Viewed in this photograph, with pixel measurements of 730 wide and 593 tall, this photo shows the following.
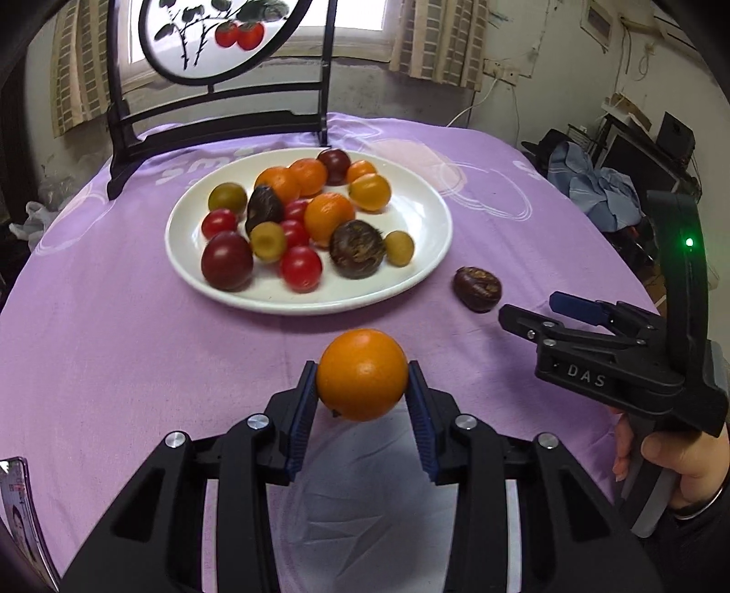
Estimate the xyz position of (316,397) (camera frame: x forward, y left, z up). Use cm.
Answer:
(11.0, 1.8, -4.0)

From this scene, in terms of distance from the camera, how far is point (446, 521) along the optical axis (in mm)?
115

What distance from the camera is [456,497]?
12.5 centimetres

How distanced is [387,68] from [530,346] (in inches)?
41.05

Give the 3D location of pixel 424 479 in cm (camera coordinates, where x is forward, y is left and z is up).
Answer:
(13.2, -3.6, -10.1)

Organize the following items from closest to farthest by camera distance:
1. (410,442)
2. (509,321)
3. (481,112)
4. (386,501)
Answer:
(386,501)
(410,442)
(509,321)
(481,112)

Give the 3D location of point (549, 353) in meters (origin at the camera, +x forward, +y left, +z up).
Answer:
(0.114, -0.093, -0.026)

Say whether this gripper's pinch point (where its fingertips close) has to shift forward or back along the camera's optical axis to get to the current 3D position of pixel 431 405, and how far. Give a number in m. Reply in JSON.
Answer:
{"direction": "back", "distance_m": 0.044}

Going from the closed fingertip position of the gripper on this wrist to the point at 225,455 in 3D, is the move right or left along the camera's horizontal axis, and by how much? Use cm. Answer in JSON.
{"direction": "left", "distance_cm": 3.6}

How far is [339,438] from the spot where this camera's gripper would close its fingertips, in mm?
46

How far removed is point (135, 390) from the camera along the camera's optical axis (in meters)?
0.137

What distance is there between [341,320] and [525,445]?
14.6cm

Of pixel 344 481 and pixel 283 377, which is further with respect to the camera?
pixel 283 377

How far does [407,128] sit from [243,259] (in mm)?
441

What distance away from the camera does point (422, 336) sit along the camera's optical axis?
0.636 feet

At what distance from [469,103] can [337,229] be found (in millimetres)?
1118

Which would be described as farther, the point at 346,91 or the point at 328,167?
the point at 346,91

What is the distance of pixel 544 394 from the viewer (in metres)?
0.170

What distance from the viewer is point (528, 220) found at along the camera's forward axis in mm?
314

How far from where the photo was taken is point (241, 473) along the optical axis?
5.5 centimetres

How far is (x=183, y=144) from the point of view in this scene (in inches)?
12.93

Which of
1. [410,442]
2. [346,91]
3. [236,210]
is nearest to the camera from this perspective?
[410,442]

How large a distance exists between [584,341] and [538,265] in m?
0.177

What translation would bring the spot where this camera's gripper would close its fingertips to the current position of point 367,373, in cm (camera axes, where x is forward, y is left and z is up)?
(-3.0, -0.3, 0.8)

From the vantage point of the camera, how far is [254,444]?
0.220ft

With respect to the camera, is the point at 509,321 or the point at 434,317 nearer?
the point at 509,321

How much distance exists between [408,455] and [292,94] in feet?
3.556
